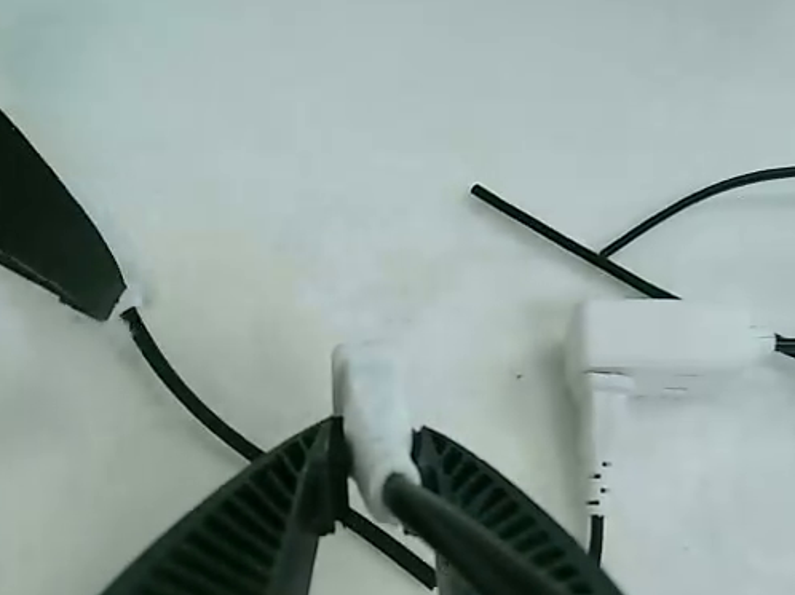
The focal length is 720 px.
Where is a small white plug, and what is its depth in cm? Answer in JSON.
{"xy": [371, 394], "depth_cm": 13.7}
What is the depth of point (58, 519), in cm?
21.7
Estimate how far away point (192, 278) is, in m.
0.261
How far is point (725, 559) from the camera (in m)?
0.200
